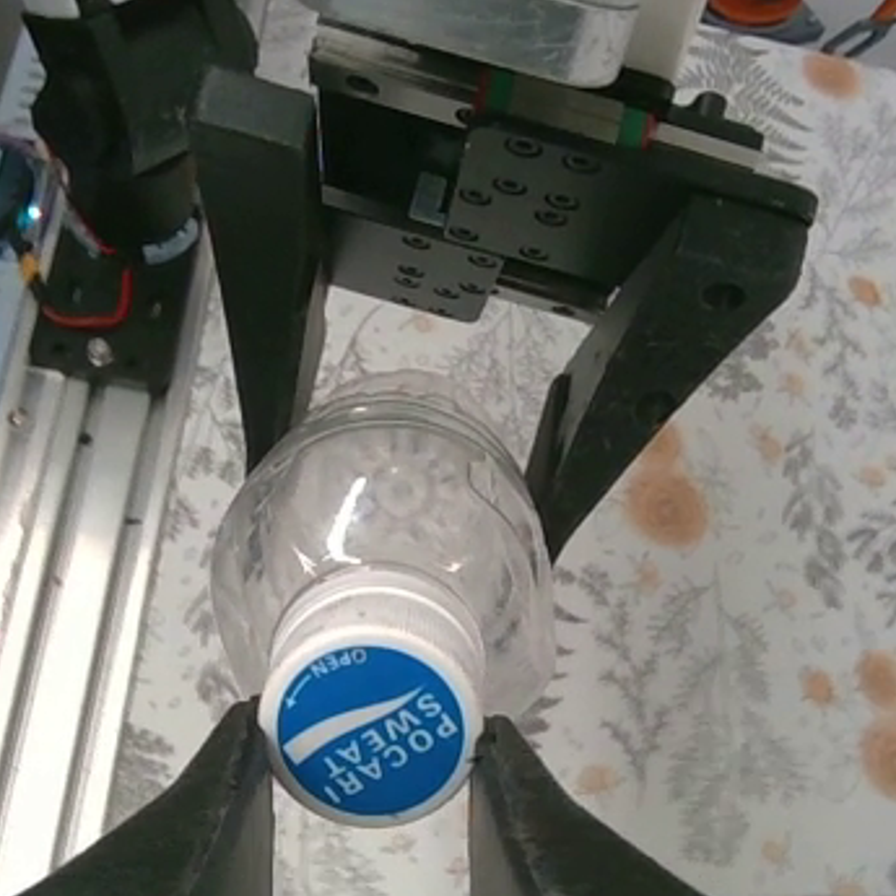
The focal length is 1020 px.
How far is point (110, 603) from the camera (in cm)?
47.2
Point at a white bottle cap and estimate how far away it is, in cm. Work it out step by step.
Pixel: (372, 712)
Endpoints: (371, 570), (371, 827)
Span in pixels = 827 - 570 = 257 px
True span ≈ 3.6 cm
Depth = focal length × true span / span in pixels = 1020 × 3.6 / 257 = 14.3 cm
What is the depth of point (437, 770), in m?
0.136
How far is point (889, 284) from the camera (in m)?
0.626
